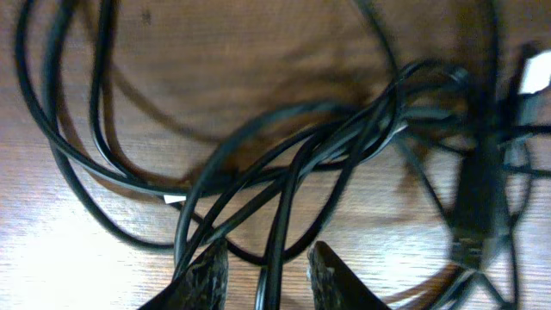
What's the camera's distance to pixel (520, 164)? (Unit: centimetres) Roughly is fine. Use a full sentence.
Along the camera's viewing axis, pixel (520, 164) is 12 centimetres out.

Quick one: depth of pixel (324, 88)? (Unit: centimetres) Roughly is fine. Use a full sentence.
Along the camera's viewing axis, pixel (324, 88) is 11 centimetres out.

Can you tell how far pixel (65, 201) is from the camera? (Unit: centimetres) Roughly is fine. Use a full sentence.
In camera coordinates, pixel (65, 201) has a depth of 12 centimetres.

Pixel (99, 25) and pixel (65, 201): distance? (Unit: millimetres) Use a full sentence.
The estimated distance from pixel (65, 201) to pixel (99, 25) is 78 millimetres.

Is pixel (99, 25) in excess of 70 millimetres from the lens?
yes

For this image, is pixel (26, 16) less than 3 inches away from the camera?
no

